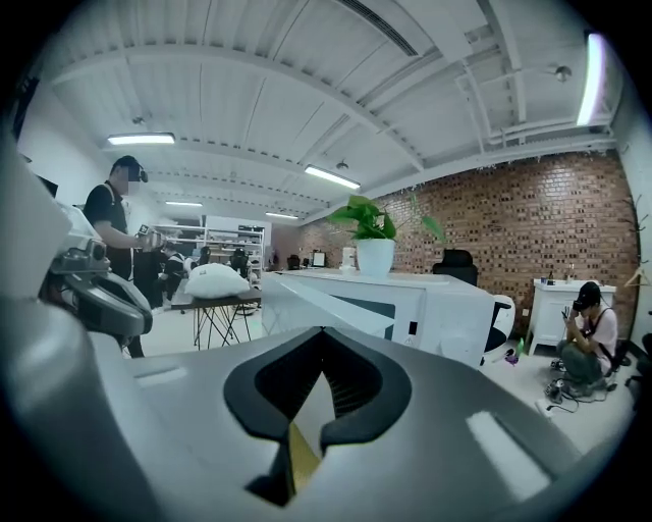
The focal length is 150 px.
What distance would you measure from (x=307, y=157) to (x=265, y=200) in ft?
7.596

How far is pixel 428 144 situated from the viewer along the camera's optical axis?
1.932m

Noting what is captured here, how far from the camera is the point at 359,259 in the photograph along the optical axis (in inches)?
14.46

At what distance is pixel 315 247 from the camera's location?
16.125 feet

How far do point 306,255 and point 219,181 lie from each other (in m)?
3.358

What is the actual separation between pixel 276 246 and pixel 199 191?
9.801ft

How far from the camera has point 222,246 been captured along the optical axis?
174.98 inches

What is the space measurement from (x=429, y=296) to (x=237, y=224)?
5291mm

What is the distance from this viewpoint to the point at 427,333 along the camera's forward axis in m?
0.180

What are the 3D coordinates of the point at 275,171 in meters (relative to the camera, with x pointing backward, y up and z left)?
(-3.176, 1.967, 1.148)

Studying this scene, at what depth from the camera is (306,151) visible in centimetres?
252.1

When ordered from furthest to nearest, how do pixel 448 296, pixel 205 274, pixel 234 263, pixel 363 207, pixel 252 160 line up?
pixel 234 263, pixel 252 160, pixel 205 274, pixel 363 207, pixel 448 296

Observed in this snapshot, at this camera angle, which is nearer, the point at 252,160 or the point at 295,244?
the point at 252,160

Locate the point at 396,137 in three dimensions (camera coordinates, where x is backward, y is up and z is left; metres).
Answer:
(-1.873, 1.841, -1.090)

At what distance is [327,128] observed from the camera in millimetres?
1947

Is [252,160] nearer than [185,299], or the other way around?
[185,299]

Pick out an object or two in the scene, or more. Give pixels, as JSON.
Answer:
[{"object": "door", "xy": [321, 302]}]

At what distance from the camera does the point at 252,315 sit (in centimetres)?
245.1
